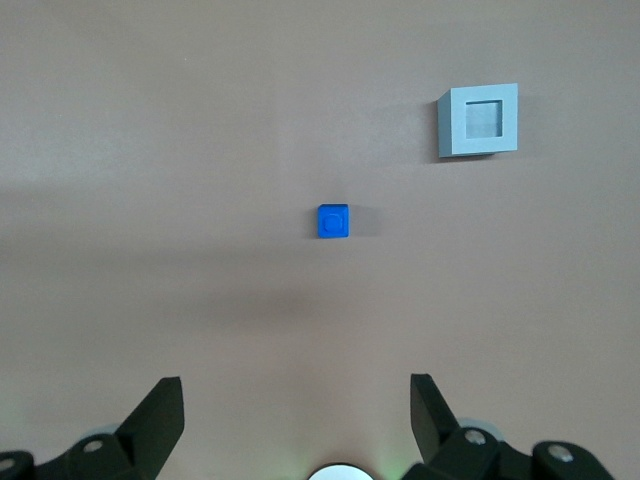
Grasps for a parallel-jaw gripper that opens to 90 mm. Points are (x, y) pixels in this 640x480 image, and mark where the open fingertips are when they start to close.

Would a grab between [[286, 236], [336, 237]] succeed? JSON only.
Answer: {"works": false, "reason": "finger_hits_object"}

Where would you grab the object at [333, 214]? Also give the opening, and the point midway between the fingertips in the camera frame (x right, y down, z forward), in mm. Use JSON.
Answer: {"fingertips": [[312, 220], [354, 220]], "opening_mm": 66, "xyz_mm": [14, -31, 598]}

